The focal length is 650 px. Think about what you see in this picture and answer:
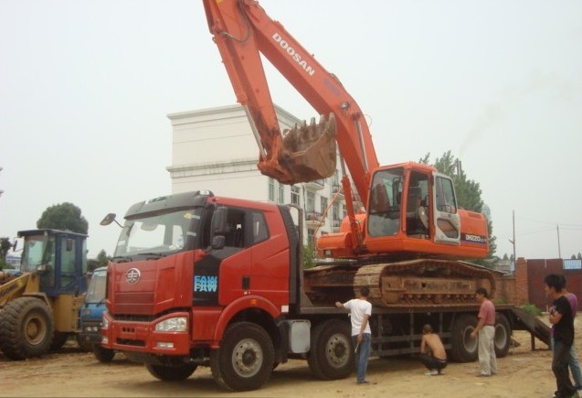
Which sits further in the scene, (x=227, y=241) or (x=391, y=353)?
(x=391, y=353)

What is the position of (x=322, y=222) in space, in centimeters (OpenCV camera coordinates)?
(67, 51, 1394)

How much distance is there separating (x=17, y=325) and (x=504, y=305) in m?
11.3

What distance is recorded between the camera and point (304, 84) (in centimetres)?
1318

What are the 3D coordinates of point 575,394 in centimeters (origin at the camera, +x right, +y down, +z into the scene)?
(396, 273, 907)

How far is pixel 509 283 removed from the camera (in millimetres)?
35000

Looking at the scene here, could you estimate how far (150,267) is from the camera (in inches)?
392

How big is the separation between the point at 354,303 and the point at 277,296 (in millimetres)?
1401

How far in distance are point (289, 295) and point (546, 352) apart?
8.64m

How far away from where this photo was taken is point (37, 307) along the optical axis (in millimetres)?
15141

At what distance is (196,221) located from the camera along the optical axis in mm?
10008

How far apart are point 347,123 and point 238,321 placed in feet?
16.7

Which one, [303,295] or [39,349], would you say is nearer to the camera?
[303,295]

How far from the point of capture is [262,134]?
12.0 meters

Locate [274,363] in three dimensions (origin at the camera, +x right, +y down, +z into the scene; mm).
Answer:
(-282, 2816, 11141)

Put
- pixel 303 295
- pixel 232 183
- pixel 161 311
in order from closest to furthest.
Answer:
pixel 161 311, pixel 303 295, pixel 232 183

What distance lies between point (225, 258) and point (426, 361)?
4.68m

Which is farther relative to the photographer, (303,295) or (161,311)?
(303,295)

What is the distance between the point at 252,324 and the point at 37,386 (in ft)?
12.3

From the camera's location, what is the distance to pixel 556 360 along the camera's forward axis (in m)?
8.98

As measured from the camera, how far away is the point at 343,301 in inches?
522

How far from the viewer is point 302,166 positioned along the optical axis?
11.6 m

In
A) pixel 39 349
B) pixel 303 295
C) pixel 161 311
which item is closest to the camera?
pixel 161 311
